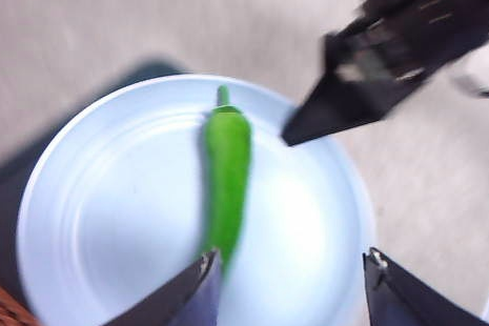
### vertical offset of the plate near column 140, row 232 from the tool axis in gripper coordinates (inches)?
down by 2.9 inches

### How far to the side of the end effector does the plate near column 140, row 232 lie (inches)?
left by 3.8 inches

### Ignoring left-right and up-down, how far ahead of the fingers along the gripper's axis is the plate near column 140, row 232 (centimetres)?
about 15.5 centimetres

